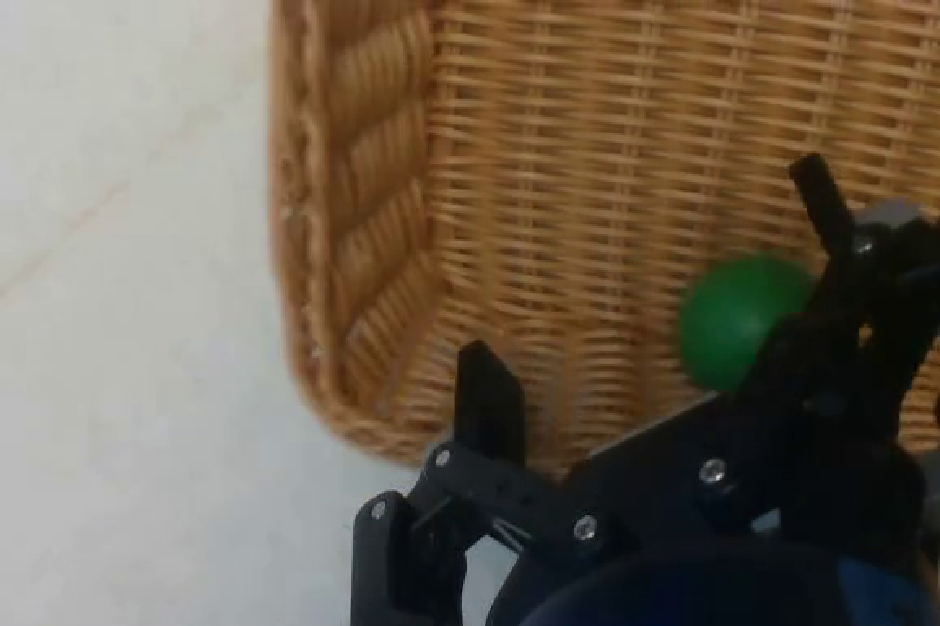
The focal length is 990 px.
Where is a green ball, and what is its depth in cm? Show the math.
Pixel: (735, 304)
Edge pixels: (686, 369), (779, 258)
Apparent size = √((779 - 686)² + (369 - 258)²) = 145 px
Physical size ≈ 4.1 cm
Depth = focal length · physical size / apparent size = 990 · 4.1 / 145 = 28.0 cm
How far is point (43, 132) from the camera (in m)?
0.312
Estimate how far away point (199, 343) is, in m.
0.339
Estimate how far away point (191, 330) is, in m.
0.337
